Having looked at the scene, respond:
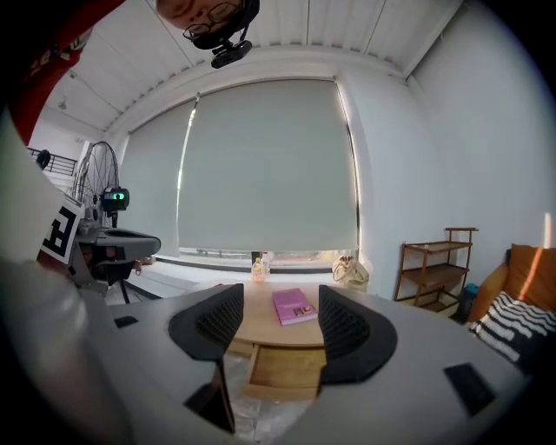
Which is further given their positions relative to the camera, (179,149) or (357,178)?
(179,149)

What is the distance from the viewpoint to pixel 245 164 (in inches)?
43.57

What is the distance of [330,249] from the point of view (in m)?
1.049

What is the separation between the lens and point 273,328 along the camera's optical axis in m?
0.422

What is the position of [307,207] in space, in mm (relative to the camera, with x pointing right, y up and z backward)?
(243, 114, -1063)

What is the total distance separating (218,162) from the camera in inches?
44.51

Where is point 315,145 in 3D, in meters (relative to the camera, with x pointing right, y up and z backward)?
(0.335, 0.682, -1.059)

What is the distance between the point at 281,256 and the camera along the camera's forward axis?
1.178 meters

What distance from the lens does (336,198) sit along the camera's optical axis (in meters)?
1.045

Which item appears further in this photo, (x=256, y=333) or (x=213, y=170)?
(x=213, y=170)

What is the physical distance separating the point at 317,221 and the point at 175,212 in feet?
4.720

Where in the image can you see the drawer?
(282, 365)

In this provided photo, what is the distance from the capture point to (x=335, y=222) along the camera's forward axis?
1.046 meters

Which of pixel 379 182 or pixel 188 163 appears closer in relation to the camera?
pixel 379 182

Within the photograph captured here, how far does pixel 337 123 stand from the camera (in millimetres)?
1043

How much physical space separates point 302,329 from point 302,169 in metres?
1.091

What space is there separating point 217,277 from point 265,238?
1.907 ft

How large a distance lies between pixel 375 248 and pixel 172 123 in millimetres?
2653
